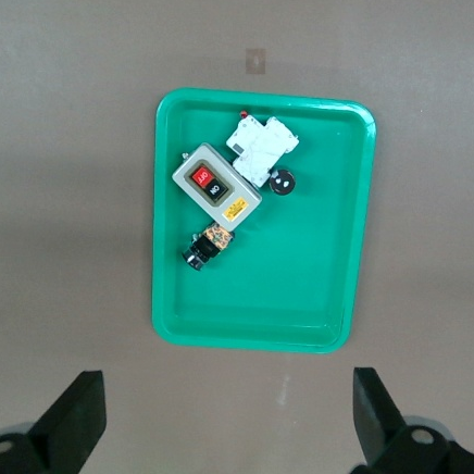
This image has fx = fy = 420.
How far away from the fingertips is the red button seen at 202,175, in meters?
Approximately 0.345m
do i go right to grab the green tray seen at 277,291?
Yes
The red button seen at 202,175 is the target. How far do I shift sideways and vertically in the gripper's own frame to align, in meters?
Left: 0.054m, then up: 0.082m
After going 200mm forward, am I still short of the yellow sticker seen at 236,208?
Yes
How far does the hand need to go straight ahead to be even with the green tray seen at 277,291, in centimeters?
Approximately 40.8cm
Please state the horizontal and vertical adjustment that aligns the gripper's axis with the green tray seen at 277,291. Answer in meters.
Right: 0.037m, then down: 0.075m
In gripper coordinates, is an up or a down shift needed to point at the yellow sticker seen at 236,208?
Up
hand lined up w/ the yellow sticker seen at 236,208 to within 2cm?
No
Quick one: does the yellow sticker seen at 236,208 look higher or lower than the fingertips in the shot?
Higher
